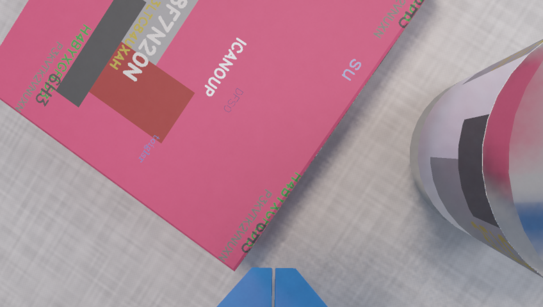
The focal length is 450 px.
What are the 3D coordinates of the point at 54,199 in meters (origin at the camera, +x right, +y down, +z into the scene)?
(-0.087, 0.018, 0.181)

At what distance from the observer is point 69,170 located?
0.18 metres

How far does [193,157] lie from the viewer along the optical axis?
13.9cm

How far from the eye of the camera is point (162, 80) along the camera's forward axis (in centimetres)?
14.0

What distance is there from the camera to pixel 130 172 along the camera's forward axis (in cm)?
14.2

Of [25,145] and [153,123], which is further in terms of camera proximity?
[25,145]

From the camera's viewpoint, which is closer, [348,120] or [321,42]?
[321,42]

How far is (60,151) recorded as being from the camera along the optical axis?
0.18 meters

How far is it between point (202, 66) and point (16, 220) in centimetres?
10.8

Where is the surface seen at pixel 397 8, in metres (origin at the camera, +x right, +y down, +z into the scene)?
(0.037, -0.042, 0.132)

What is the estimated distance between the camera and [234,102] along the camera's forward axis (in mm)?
138

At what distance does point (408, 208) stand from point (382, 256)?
2.0cm

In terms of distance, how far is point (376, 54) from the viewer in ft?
0.43

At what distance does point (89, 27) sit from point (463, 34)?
0.422 feet

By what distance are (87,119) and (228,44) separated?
0.168 feet

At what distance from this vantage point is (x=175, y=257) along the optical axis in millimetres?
175

